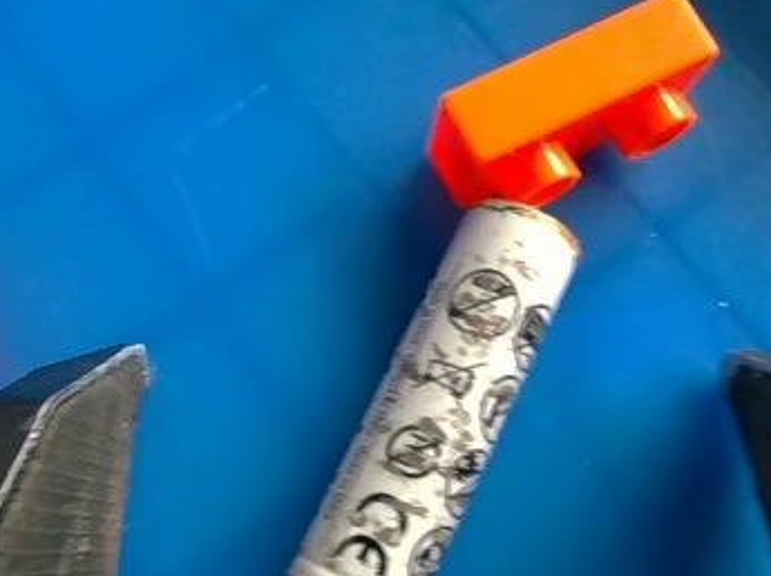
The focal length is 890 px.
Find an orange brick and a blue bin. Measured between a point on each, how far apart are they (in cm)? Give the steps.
Orange brick: at (573, 99), depth ~ 10.2 cm
Blue bin: at (157, 41), depth ~ 12.7 cm
Offset in the image plane ~ 5.4 cm
Depth offset = 12.7 - 10.2 = 2.5 cm
Total distance = sqrt(offset in the image plane**2 + depth offset**2) = sqrt(5.4**2 + 2.5**2) = 6.0 cm
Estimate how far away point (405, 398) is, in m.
0.095
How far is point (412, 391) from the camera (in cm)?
9.5
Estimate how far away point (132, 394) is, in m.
0.090
